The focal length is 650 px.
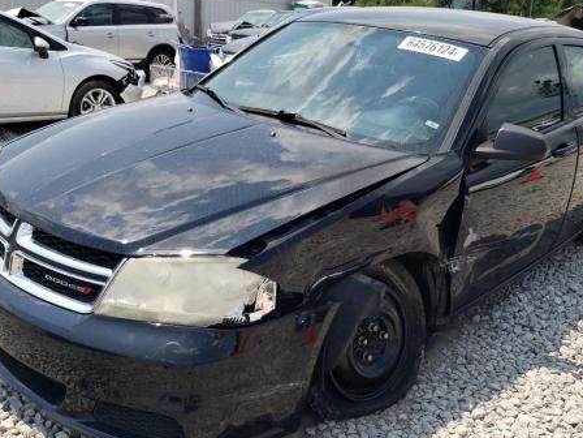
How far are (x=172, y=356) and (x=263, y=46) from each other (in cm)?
239

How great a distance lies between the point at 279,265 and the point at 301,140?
88cm

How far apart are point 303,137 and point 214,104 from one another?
71cm

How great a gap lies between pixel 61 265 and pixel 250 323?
692mm

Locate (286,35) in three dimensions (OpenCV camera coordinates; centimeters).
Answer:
(-3, -110, 391)

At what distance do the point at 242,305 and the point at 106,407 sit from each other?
1.90 ft

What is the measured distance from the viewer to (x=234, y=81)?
3691mm

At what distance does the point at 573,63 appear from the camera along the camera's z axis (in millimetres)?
4072

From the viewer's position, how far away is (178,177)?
2.52 metres

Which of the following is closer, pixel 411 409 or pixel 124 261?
pixel 124 261

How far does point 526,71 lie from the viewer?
11.5 ft

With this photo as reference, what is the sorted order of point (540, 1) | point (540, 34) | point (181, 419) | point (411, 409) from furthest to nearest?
point (540, 1) → point (540, 34) → point (411, 409) → point (181, 419)

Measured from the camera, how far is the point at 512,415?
9.73 feet

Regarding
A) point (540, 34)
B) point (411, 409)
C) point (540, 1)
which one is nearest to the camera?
point (411, 409)

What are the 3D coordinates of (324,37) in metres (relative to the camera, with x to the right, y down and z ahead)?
(0.19, -1.02, 3.67)

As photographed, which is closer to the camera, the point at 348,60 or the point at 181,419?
the point at 181,419

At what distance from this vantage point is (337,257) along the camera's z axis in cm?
239

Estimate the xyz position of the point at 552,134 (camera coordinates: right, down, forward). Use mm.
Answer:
(1460, -471, 3673)

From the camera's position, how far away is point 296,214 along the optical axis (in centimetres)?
231

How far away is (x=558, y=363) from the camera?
3.45 m

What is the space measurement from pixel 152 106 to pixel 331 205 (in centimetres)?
151

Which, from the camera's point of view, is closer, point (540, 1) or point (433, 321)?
point (433, 321)

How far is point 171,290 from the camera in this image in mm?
2122
